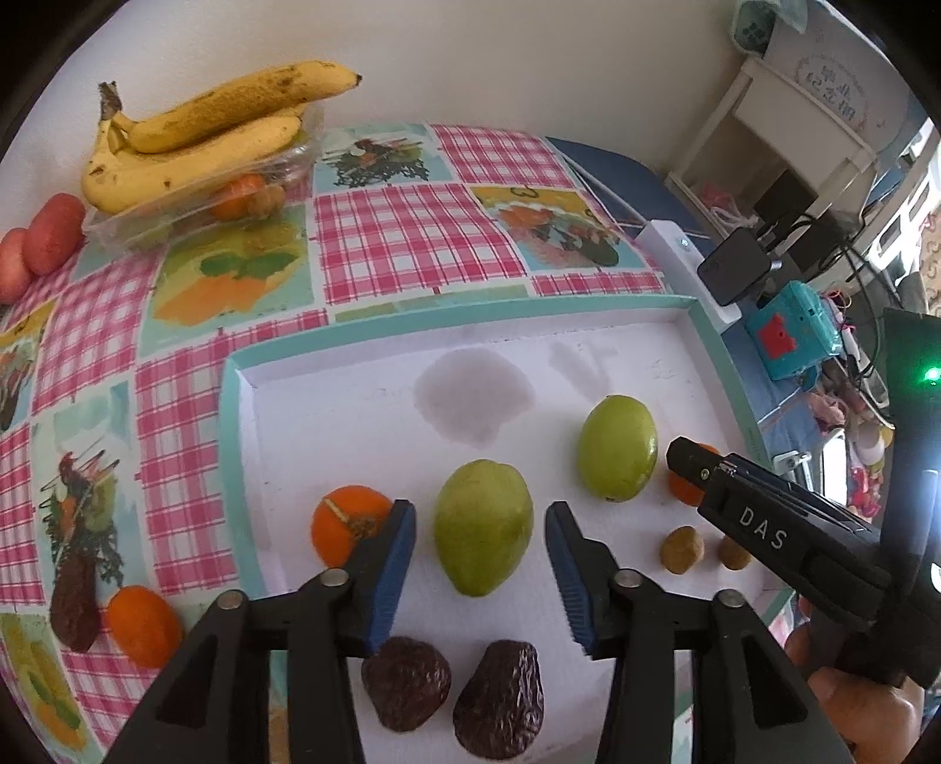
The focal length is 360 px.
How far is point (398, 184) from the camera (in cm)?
23.6
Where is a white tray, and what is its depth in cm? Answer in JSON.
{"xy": [318, 409], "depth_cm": 15.3}
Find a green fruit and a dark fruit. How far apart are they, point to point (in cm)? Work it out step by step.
Green fruit: at (485, 502), depth ≈ 12.1 cm
Dark fruit: at (406, 677), depth ≈ 10.1 cm
Difference in the image plane ≈ 6.9 cm
Depth difference = 12.1 - 10.1 = 2.0 cm
Straight-line distance = sqrt(difference in the image plane^2 + depth difference^2) = sqrt(6.9^2 + 2.0^2) = 7.2 cm
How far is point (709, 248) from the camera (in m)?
0.34
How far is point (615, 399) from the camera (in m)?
0.16
